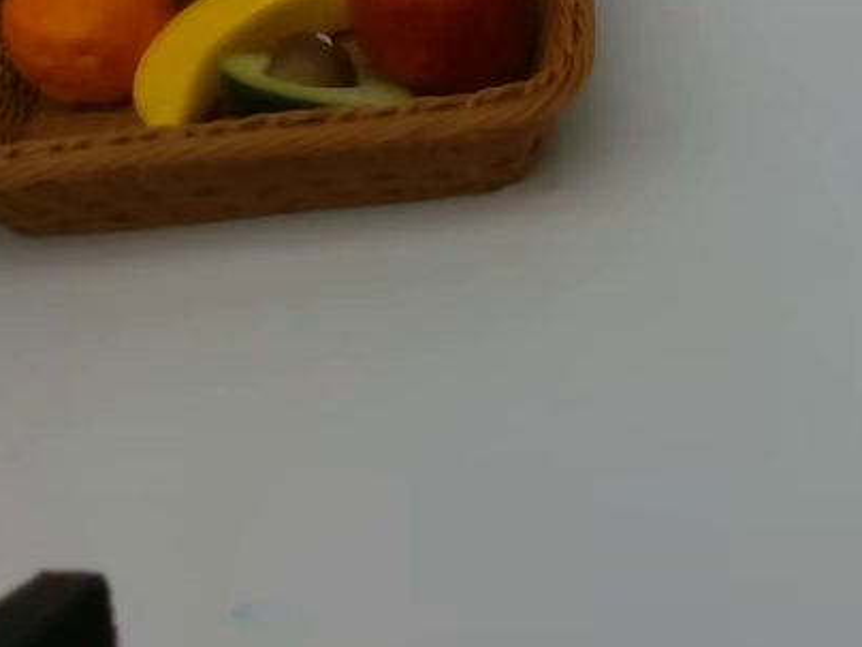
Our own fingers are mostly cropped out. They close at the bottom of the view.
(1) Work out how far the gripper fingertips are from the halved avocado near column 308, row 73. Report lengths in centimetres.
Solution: 43.6 centimeters
